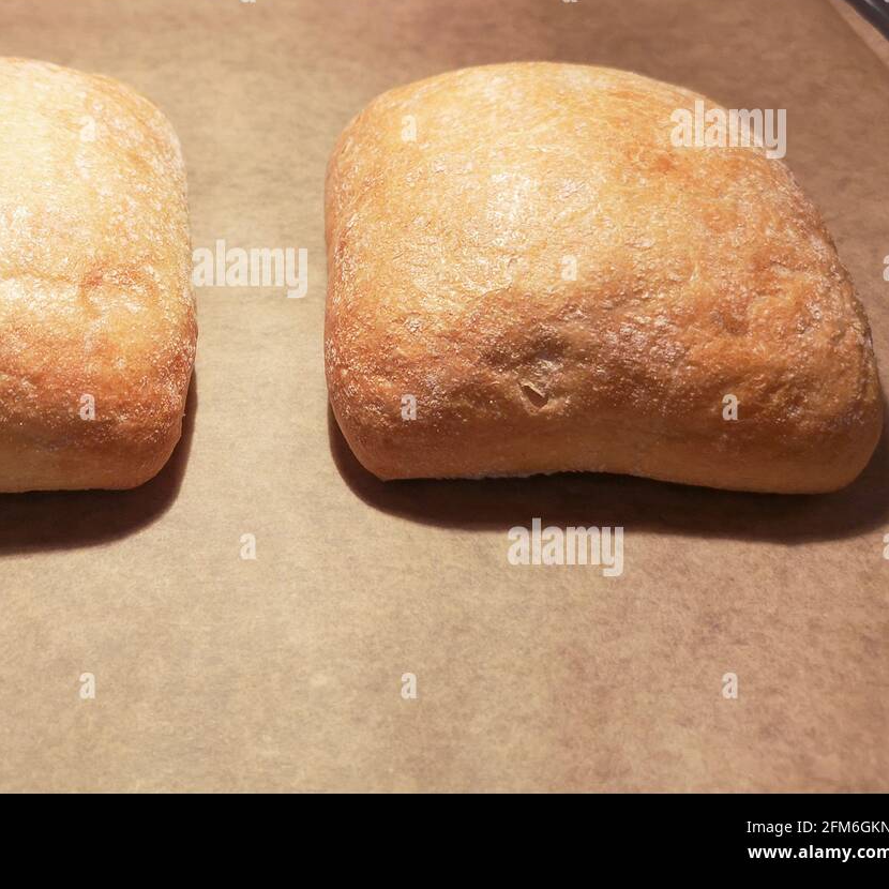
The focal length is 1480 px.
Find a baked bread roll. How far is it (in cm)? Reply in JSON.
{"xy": [585, 292], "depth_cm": 26.2}
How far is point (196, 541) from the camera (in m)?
0.270
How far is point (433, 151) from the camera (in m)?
0.290
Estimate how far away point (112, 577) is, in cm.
26.5
